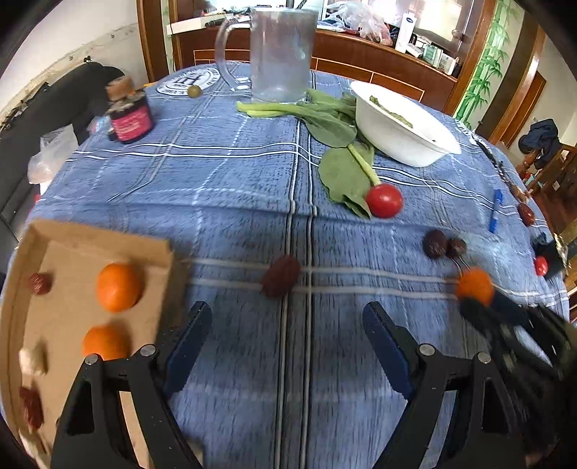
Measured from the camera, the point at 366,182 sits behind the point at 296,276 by 54 millimetres.
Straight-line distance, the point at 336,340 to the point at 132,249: 143 millimetres.
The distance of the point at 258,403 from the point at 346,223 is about 144 millimetres.
